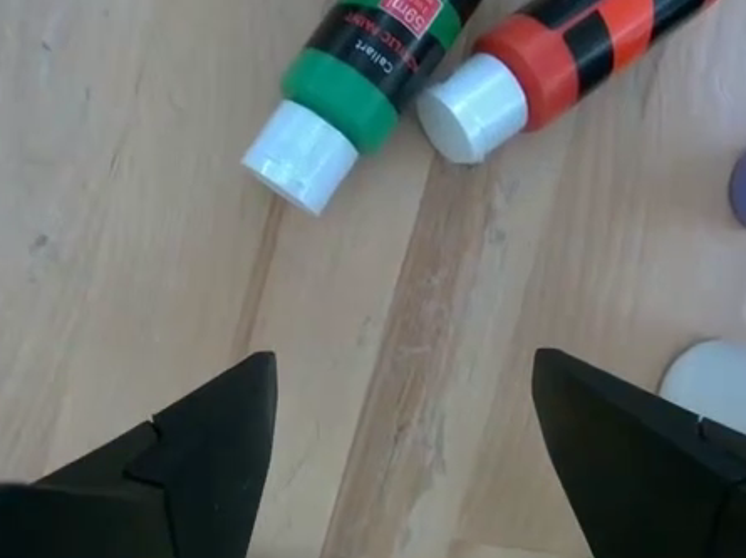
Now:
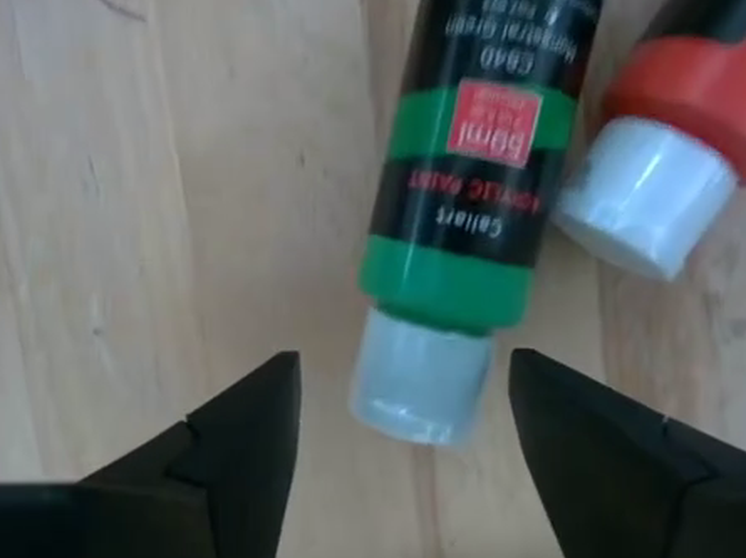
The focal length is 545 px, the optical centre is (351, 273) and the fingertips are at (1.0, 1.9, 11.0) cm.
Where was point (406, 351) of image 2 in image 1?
[303, 127]
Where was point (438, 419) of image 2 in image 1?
[310, 179]
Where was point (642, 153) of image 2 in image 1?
[487, 74]
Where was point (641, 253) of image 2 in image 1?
[462, 133]
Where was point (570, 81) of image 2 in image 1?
[463, 7]
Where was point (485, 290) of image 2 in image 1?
[367, 109]
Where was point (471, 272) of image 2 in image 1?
[363, 90]
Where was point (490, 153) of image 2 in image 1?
[403, 19]
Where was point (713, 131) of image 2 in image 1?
[528, 81]
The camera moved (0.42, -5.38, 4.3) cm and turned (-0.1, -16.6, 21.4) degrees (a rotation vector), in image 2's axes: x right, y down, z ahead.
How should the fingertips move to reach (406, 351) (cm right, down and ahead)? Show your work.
Match in image 1: (303, 127)
Lens distortion: small
Without the rotation = (303, 127) rotated by (0.1, 16.6, -21.4) degrees = (408, 124)
Parallax in y = 124 − 351 = -227 px
Pixels from centre = 124 − 273 = -149 px
Depth = (focal length × move down − pixels from centre × move ahead) ÷ parallax = (545 × (-5.38) − (-149) × 4.3) ÷ (-227) = (-2932.1 − (-640.7)) ÷ (-227) = -2291.4 ÷ (-227) = 10.1 cm
Right of the camera = (x − centre x) × depth ÷ focal length = (406 − 351) × 10.1 ÷ 545 = 1.0 cm
Down from the camera = (y − centre y) × depth ÷ focal length = (351 − 273) × 10.1 ÷ 545 = 1.4 cm
Offset = (right, down, depth) − fingertips = (1.0, 1.4, 10.1) − (1.0, 1.9, 11.0) = (0.0, -0.5, -0.9) cm
Between the fingers? yes
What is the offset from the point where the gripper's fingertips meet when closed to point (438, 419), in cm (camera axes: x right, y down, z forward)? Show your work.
Match in image 1: (310, 179)
Lens distortion: small
Without the rotation = (310, 179) rotated by (0.1, 16.6, -21.4) degrees = (434, 169)
Parallax in y = 169 − 419 = -250 px
Pixels from centre = 169 − 273 = -104 px
Depth = (focal length × move down − pixels from centre × move ahead) ÷ parallax = (545 × (-5.38) − (-104) × 4.3) ÷ (-250) = (-2932.1 − (-447.2)) ÷ (-250) = -2484.9 ÷ (-250) = 9.9 cm
Right of the camera = (x − centre x) × depth ÷ focal length = (438 − 351) × 9.9 ÷ 545 = 1.6 cm
Down from the camera = (y − centre y) × depth ÷ focal length = (419 − 273) × 9.9 ÷ 545 = 2.7 cm
Offset = (right, down, depth) − fingertips = (1.6, 2.7, 9.9) − (1.0, 1.9, 11.0) = (0.6, 0.8, -1.1) cm
Between the fingers? yes
